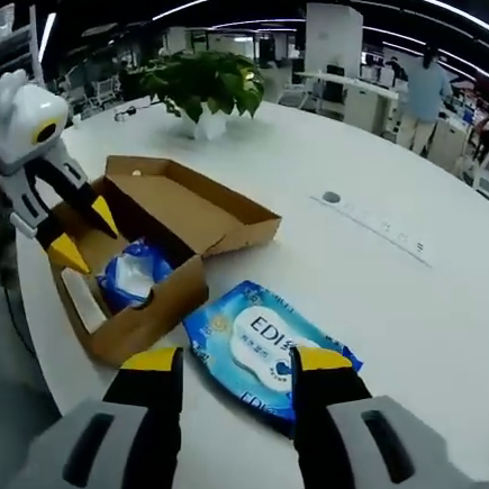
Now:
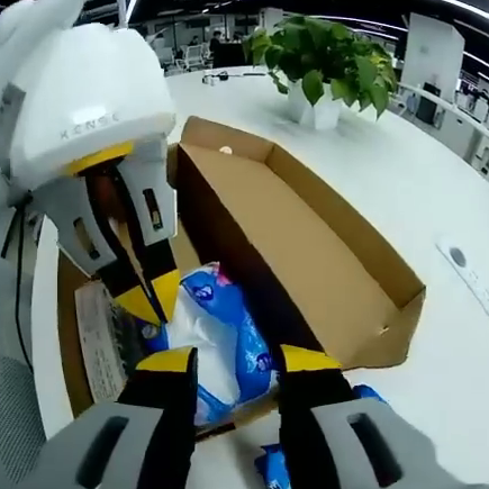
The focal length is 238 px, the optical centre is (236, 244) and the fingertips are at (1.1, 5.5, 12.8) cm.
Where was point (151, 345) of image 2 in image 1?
[106, 290]
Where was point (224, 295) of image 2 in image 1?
[148, 251]
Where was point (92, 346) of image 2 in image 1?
[81, 300]
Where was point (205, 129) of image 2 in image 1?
[119, 162]
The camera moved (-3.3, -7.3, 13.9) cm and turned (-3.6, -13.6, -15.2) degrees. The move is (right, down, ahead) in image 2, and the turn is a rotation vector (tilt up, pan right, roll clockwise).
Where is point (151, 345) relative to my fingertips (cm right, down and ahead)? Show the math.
In image 1: (106, 290)
Lens distortion: too large to triangulate
Estimated depth ≈ 15.9 cm
Right of the camera ≈ -6.4 cm
Down from the camera ≈ 7.6 cm
From the fingertips = (right, down, depth) − fingertips = (-6.4, 7.6, 15.9) − (1.1, 5.5, 12.8) = (-7.5, 2.1, 3.1) cm
Would closing now pinch that exact spot? no
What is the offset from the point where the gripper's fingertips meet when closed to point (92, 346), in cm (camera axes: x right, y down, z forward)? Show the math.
In image 1: (81, 300)
Lens distortion: too large to triangulate
Estimated depth ≈ 14.0 cm
Right of the camera ≈ -10.6 cm
Down from the camera ≈ 7.6 cm
From the fingertips = (right, down, depth) − fingertips = (-10.6, 7.6, 14.0) − (1.1, 5.5, 12.8) = (-11.7, 2.1, 1.2) cm
Would closing now pinch that exact spot? no
